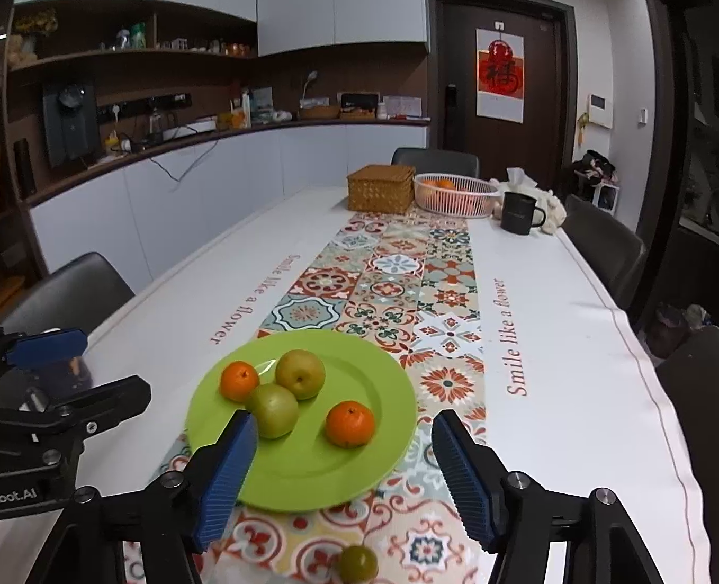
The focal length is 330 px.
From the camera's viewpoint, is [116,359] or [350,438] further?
[116,359]

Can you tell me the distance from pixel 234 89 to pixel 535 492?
2514 mm

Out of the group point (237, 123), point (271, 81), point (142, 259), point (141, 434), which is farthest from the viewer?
point (271, 81)

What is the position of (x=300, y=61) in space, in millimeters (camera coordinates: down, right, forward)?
(-1595, -375, 1810)

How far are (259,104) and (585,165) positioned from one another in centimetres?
222.8

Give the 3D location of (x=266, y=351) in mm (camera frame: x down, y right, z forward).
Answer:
(66, -105, 354)

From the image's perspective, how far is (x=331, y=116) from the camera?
6.017 feet

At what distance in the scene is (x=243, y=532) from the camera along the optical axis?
0.625 ft

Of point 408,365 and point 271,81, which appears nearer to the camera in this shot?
point 408,365

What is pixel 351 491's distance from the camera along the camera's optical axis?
0.211 metres

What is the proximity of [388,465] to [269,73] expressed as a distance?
8.079 ft

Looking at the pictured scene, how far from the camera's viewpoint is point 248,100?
152.8 centimetres

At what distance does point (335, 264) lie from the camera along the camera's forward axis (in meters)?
0.588

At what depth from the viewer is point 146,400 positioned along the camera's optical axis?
0.116 m

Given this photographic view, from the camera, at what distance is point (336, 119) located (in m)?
1.767

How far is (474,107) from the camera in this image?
1894mm

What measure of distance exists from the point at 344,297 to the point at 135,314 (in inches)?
14.08

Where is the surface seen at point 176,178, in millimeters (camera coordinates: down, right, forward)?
(-477, -720, 1109)

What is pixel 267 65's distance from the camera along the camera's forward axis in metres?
1.856

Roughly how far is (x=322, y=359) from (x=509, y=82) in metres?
2.319

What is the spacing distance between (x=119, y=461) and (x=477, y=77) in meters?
2.492

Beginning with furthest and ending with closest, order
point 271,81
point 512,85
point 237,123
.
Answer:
point 271,81
point 512,85
point 237,123

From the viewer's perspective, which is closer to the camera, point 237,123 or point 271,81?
point 237,123
